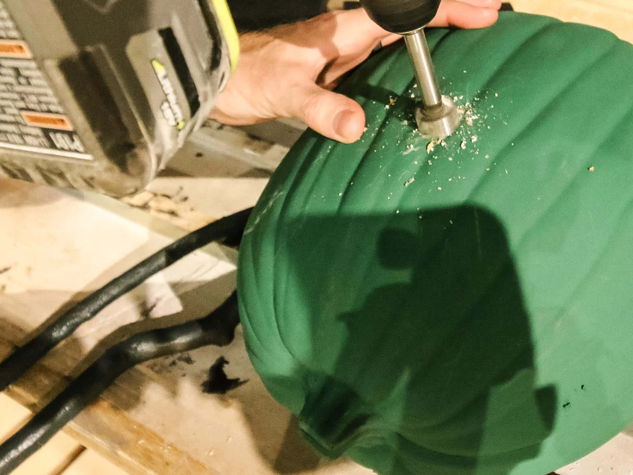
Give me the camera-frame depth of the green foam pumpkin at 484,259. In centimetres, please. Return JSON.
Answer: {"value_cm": 35.5}
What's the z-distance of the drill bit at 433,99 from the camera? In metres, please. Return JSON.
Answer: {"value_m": 0.391}
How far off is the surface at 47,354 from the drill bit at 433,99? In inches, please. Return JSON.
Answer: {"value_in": 12.7}
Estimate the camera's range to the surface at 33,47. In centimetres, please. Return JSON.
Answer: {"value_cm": 29.0}
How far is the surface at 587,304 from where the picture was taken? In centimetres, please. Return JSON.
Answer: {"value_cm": 35.2}
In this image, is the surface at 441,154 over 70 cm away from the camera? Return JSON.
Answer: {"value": false}
